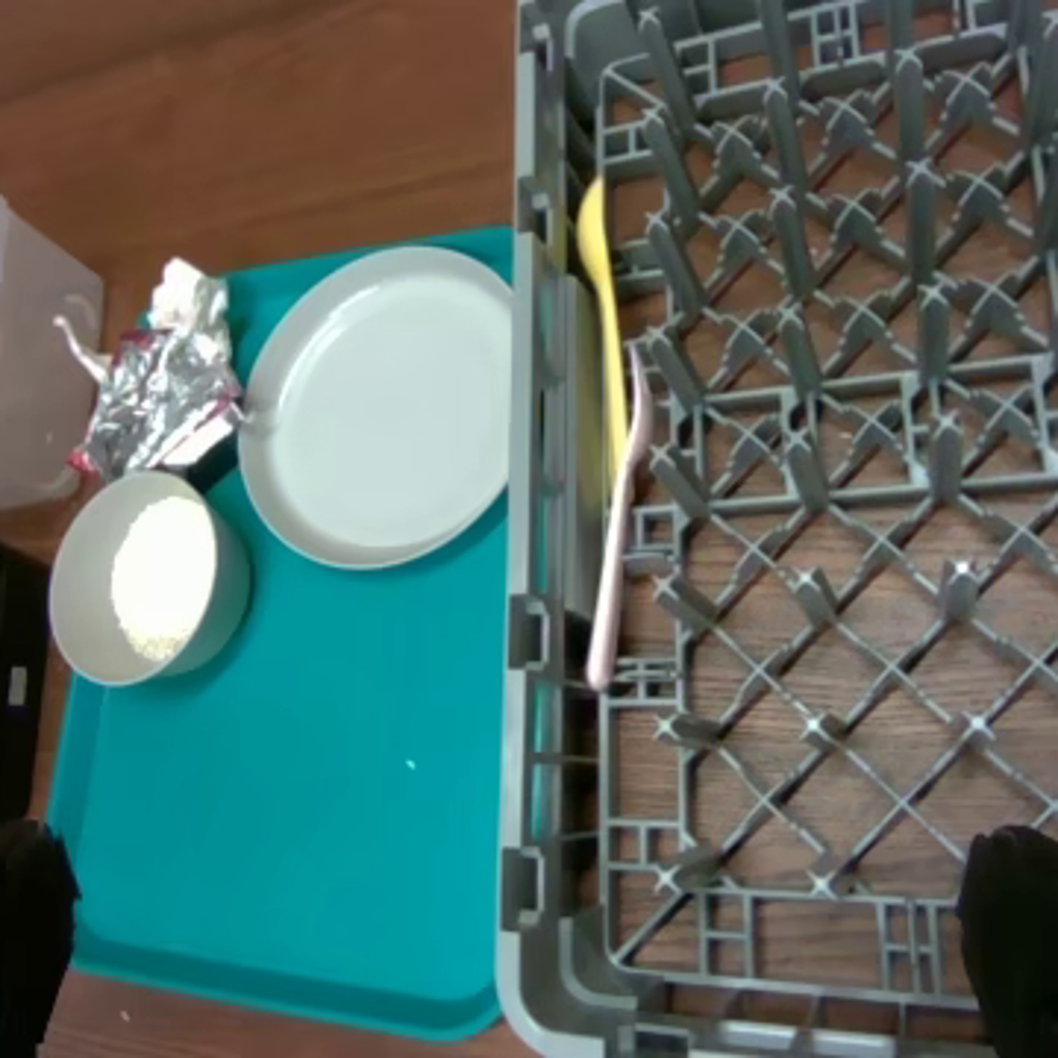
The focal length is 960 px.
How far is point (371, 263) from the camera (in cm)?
55.6
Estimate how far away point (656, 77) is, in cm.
50.7
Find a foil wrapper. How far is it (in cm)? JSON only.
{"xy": [166, 412], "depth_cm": 54.8}
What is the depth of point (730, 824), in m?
0.410
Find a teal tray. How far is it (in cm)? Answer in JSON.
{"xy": [271, 812], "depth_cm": 50.7}
